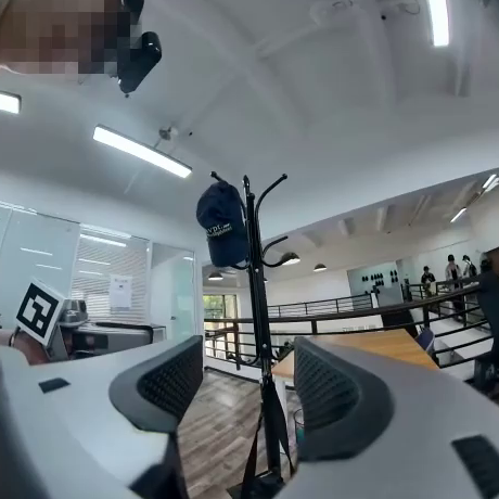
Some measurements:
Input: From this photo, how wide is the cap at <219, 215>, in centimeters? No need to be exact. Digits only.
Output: 11
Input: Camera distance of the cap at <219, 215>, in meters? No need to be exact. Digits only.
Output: 0.45
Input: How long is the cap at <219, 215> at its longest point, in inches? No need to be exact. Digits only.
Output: 10
